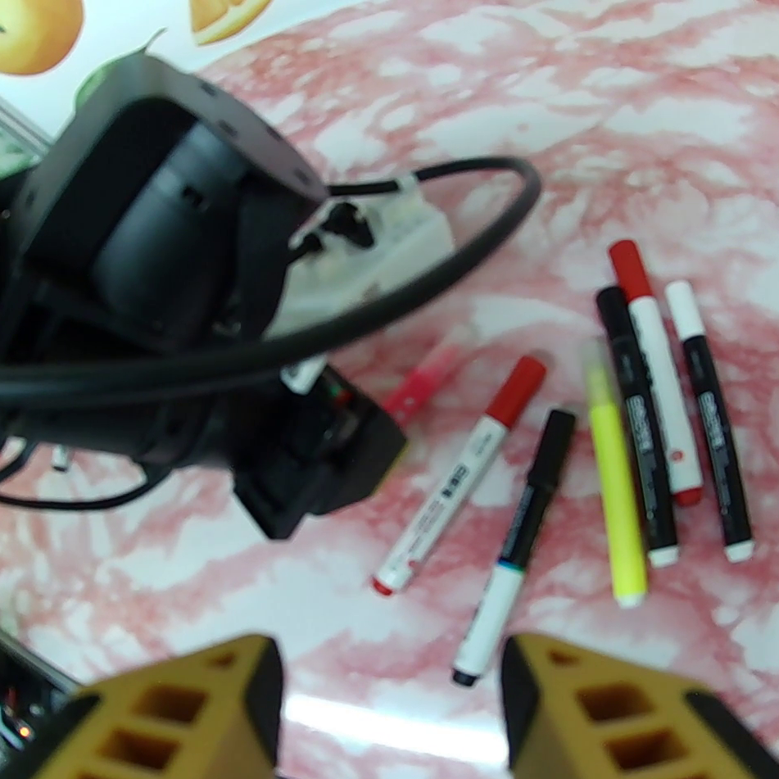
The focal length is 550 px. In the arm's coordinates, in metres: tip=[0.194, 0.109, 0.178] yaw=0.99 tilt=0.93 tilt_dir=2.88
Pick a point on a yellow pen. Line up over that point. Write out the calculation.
Yellow pen: at (604, 412)
Where the gripper would land: (541, 622)
Offset right in the picture ~ 0.040 m
Offset up in the picture ~ 0.097 m
Picture right, in the arm's axes = (cos(yaw), sin(yaw)) = (cos(0.99), sin(0.99)) = (0.549, 0.836)
Picture up, in the arm's axes = (-sin(yaw), cos(yaw)) = (-0.836, 0.549)
Move = offset right * picture right + offset up * picture up = 0.040 * (0.549, 0.836) + 0.097 * (-0.836, 0.549) = (-0.059, 0.087) m
Target = tip + move = (0.194, 0.109) + (-0.059, 0.087) = (0.135, 0.196) m
Length of the move = sqrt((-0.059)**2 + 0.087**2) = 0.105 m
Lined up already (within 0.02 m)? 0.105 >= 0.02, so no
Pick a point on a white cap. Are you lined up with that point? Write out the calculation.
White cap: at (681, 298)
Where the gripper would land: (541, 622)
Offset right in the picture ~ 0.092 m
Offset up in the picture ~ 0.150 m
Picture right, in the arm's axes = (cos(yaw), sin(yaw)) = (cos(0.99), sin(0.99)) = (0.549, 0.836)
Picture up, in the arm's axes = (-sin(yaw), cos(yaw)) = (-0.836, 0.549)
Move = offset right * picture right + offset up * picture up = 0.092 * (0.549, 0.836) + 0.150 * (-0.836, 0.549) = (-0.075, 0.159) m
Target = tip + move = (0.194, 0.109) + (-0.075, 0.159) = (0.119, 0.268) m
Length of the move = sqrt((-0.075)**2 + 0.159**2) = 0.176 m
Lined up (within 0.02 m)? 0.176 >= 0.02, so no
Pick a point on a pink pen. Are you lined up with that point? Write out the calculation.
Pink pen: at (451, 351)
Where the gripper would land: (541, 622)
Offset right in the picture ~ -0.039 m
Offset up in the picture ~ 0.150 m
Picture right, in the arm's axes = (cos(yaw), sin(yaw)) = (cos(0.99), sin(0.99)) = (0.549, 0.836)
Picture up, in the arm's axes = (-sin(yaw), cos(yaw)) = (-0.836, 0.549)
Move = offset right * picture right + offset up * picture up = -0.039 * (0.549, 0.836) + 0.150 * (-0.836, 0.549) = (-0.147, 0.050) m
Target = tip + move = (0.194, 0.109) + (-0.147, 0.050) = (0.047, 0.159) m
Length of the move = sqrt((-0.147)**2 + 0.050**2) = 0.155 m
Lined up (within 0.02 m)? 0.155 >= 0.02, so no
